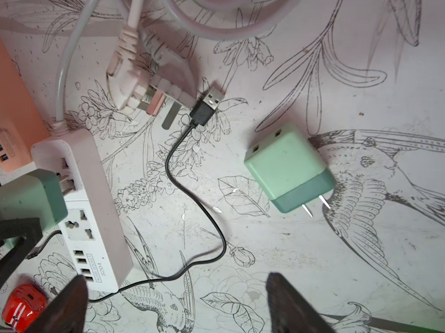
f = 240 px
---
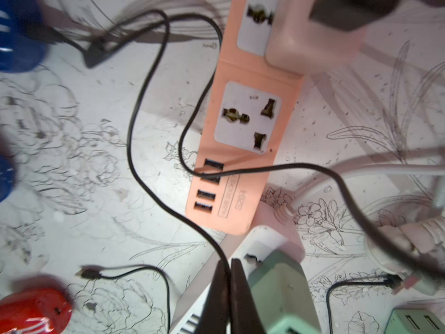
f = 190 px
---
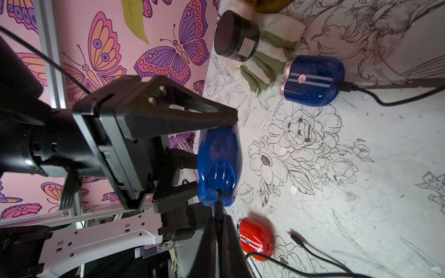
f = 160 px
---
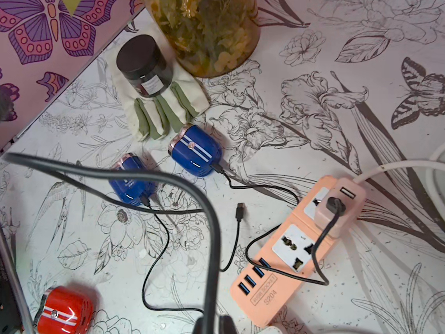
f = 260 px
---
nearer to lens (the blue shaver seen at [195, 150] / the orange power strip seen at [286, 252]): the orange power strip
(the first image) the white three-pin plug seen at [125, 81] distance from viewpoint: 6.3 inches
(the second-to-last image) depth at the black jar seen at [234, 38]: 10.6 inches
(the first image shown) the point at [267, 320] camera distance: 10.4 inches
